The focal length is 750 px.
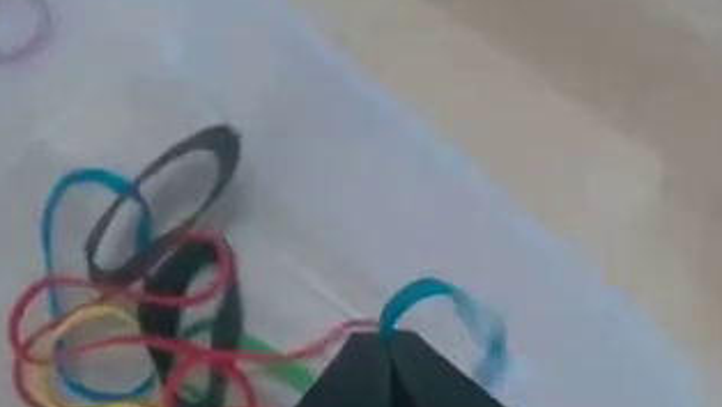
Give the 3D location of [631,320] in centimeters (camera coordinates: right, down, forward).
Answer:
(8.3, 3.7, 23.6)

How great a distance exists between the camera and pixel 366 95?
0.819 ft

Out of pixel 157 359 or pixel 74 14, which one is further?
pixel 74 14

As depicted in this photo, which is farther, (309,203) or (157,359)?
(309,203)

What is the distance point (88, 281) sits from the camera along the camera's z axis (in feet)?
0.722

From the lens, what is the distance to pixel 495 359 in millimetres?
228

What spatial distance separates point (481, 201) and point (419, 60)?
52mm

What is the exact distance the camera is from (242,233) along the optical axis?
23.1cm

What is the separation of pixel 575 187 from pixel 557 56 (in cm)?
4.7

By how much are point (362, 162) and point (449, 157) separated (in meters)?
0.028

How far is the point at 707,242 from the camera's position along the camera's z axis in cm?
24.7

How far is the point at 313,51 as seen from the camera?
0.829 ft

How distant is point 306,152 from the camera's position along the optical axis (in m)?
0.241

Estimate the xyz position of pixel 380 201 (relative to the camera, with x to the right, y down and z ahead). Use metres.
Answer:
(0.006, 0.000, 0.239)

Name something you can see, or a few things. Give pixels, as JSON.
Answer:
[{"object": "blue rubber band", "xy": [433, 311]}]

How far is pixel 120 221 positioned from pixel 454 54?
0.403 ft

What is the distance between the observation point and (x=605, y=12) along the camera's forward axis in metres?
0.269
